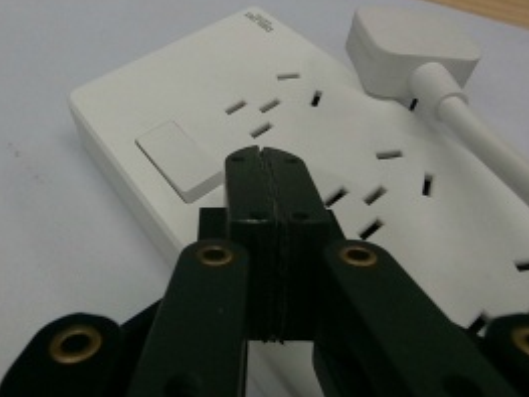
> If a line-scan sensor read this frame column by column starting from the right edge, which would it capture first, the white power strip or the white plug?
The white plug
> In which direction, leftward or rightward from the camera, would a sideways sweep of the flat rocker switch bring it into contact with the white power strip?
Rightward
> Scanning this image left to right, as in English, would you reach the white plug after or before the centre?
After
> Tearing strips off a print of this image starting at its top, which of the white plug or the white power strip is torn away first?
The white plug
